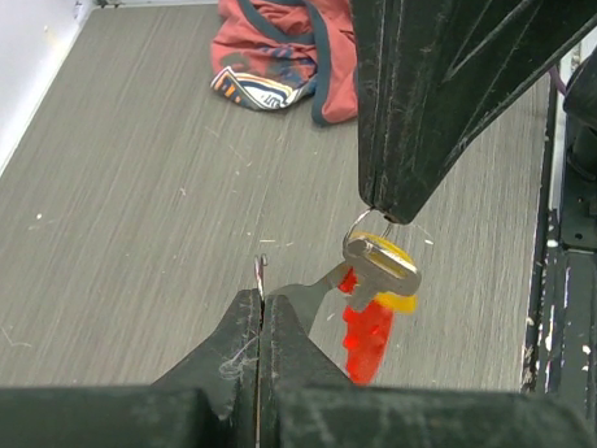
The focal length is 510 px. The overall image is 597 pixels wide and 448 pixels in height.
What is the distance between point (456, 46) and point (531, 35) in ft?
0.111

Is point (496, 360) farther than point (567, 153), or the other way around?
point (567, 153)

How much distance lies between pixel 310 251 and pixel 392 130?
1.393ft

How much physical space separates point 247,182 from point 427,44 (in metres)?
0.505

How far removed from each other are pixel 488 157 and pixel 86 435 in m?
0.568

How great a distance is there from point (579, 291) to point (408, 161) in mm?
415

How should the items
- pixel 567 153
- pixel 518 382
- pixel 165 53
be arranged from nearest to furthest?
1. pixel 518 382
2. pixel 567 153
3. pixel 165 53

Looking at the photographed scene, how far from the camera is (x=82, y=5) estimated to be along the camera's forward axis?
0.859 metres

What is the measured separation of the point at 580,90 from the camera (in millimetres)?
416

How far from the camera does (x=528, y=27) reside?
13.1cm

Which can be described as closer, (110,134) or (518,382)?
(518,382)

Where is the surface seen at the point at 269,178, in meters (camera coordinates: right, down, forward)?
(-0.035, -0.053, 0.602)

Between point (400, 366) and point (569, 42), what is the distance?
1.249 feet

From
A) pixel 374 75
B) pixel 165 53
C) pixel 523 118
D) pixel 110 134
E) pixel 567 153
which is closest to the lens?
pixel 374 75

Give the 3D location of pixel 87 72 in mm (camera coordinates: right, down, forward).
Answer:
(-328, -236, 778)

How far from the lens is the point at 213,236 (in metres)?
0.581

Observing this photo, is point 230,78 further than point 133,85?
No

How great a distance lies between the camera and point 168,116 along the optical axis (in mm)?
690

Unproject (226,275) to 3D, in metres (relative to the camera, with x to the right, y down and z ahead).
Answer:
(-0.079, 0.057, 0.553)

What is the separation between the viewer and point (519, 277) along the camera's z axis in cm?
48.4

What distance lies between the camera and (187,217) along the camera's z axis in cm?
60.3

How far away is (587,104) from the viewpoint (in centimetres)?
41.8

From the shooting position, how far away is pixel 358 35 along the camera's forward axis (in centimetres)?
12.2
